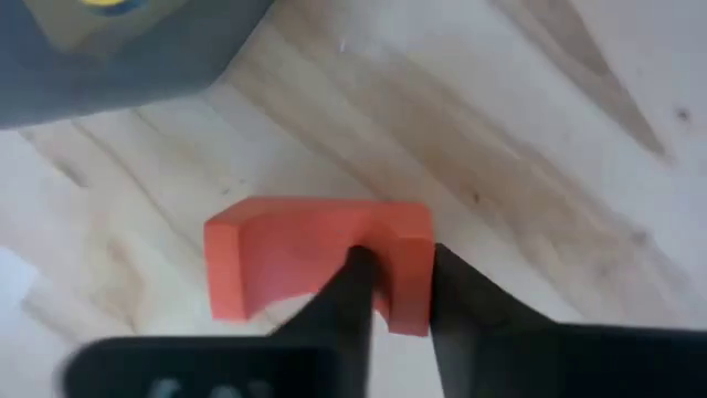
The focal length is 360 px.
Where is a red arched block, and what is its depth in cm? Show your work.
Position in the image: (278, 239)
Endpoints: (206, 254), (431, 270)
Size in pixels = √((431 - 206)² + (270 - 254)²) = 226 px
Actual size ≈ 5.8 cm
Depth = focal length × actual size / size in pixels = 360 × 5.8 / 226 = 9.2 cm
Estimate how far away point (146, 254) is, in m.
0.128
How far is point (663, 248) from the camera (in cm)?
10.7
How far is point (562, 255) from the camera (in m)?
0.111
